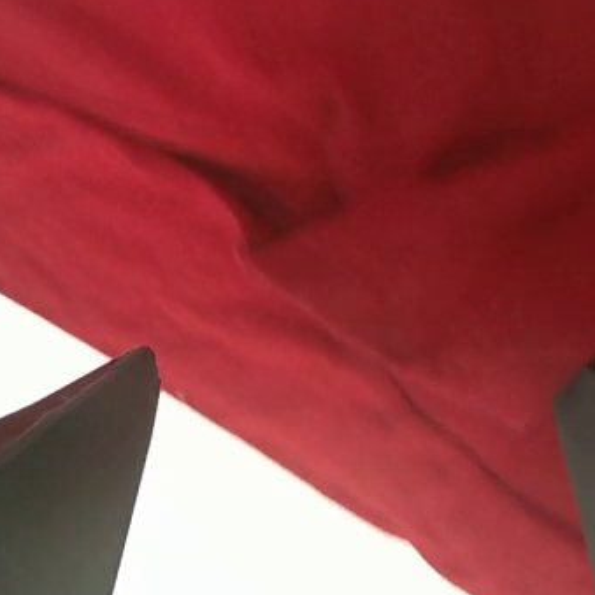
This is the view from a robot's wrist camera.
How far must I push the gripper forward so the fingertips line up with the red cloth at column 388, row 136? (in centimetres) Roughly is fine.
~6 cm

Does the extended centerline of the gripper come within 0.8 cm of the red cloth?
no

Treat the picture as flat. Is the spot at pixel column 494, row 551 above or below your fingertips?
below

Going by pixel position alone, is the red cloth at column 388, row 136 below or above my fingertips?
above

